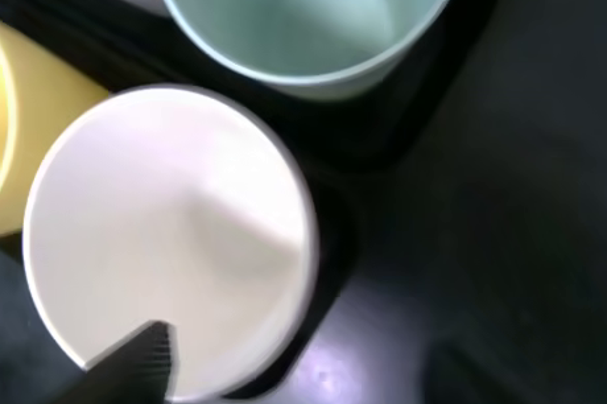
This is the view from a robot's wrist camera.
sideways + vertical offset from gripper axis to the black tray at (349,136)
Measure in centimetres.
2.0 cm right and 1.5 cm up

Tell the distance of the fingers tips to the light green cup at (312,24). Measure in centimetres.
13.1 cm

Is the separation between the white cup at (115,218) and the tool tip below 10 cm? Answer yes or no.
yes

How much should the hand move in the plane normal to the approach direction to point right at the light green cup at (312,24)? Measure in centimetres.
0.4 cm right and 5.7 cm up

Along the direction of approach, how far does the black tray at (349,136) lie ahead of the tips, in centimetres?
10.0 cm

